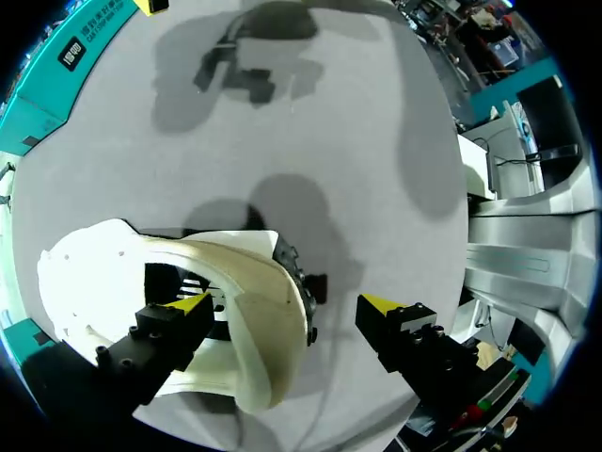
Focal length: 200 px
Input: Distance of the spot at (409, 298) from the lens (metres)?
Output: 0.189
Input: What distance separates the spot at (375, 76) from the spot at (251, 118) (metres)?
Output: 0.168
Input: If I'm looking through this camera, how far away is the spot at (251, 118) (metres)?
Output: 0.163
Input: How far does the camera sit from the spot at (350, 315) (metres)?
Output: 0.177
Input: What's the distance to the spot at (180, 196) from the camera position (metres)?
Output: 0.154
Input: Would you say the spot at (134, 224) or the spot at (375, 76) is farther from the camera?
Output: spot at (375, 76)
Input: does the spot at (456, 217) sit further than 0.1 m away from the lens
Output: Yes
